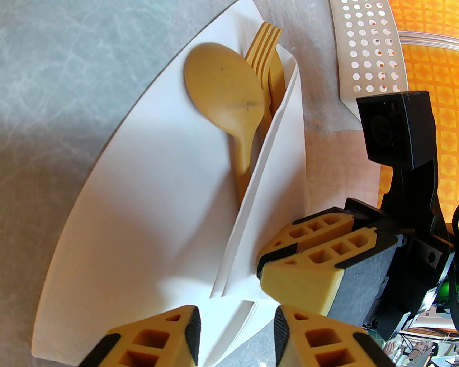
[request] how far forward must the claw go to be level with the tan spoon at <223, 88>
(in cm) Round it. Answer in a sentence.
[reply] Looking down the gripper's axis, the fingertips are behind the tan spoon at <223, 88> by 4 cm.
